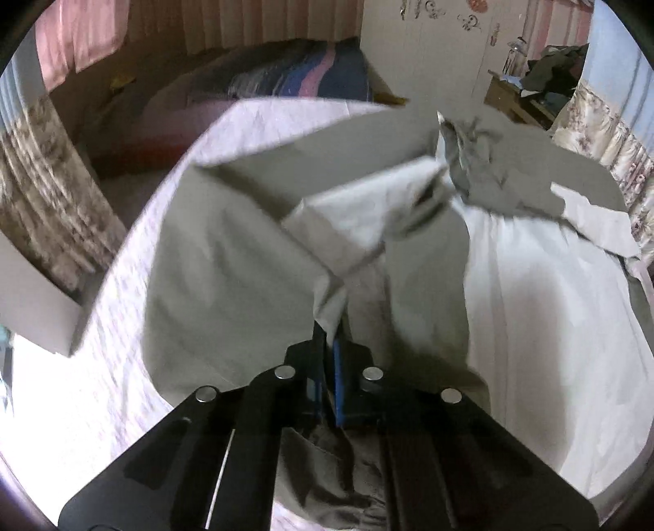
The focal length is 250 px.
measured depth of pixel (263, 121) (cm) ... 32.2
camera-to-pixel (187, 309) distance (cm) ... 14.6
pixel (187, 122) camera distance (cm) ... 106.7
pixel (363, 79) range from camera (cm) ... 107.7
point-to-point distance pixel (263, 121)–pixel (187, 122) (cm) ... 114.8
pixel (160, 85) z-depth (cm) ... 116.8
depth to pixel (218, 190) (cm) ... 17.6
